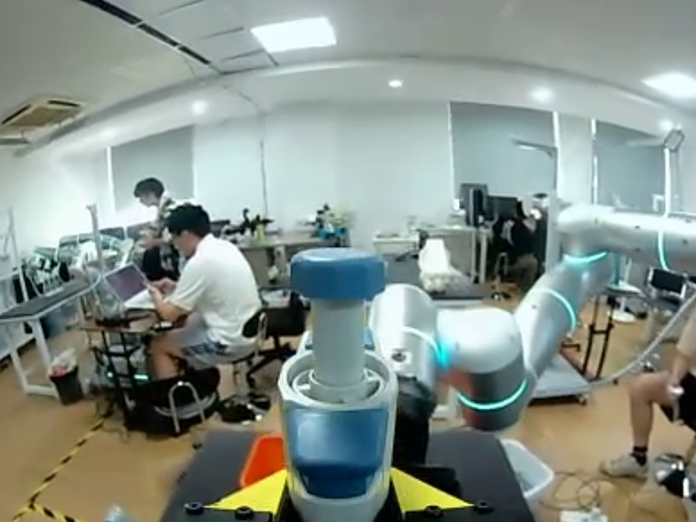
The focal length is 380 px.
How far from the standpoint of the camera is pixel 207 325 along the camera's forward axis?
1.96 m

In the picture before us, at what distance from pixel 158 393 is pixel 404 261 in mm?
1884

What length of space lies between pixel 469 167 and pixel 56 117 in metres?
5.22

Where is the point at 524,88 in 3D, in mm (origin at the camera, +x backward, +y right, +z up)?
(-3870, 2065, 2135)

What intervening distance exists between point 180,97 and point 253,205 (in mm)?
2039

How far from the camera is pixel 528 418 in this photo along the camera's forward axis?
1923 millimetres

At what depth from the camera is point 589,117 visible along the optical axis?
15.433 feet

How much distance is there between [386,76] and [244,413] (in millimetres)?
3559

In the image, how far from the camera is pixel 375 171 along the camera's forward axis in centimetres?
513.3

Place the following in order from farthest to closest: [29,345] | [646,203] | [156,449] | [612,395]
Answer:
[646,203] > [29,345] > [612,395] > [156,449]

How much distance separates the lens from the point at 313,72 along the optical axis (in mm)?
3575

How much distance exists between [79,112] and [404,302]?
4.38 meters

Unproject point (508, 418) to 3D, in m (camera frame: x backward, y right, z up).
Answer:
(-0.452, 0.221, -0.205)

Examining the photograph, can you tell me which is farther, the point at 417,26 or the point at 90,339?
the point at 90,339

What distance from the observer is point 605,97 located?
135.93 inches

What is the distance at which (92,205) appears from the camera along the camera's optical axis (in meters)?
2.53

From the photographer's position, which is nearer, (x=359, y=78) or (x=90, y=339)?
(x=90, y=339)

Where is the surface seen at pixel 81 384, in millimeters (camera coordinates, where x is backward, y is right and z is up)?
(-2358, -2115, -883)

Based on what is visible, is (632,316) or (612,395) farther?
(632,316)

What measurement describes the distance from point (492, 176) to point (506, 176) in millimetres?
230

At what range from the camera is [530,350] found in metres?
0.51

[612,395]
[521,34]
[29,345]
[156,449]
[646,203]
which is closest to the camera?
[156,449]

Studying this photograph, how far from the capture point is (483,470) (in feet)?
2.11
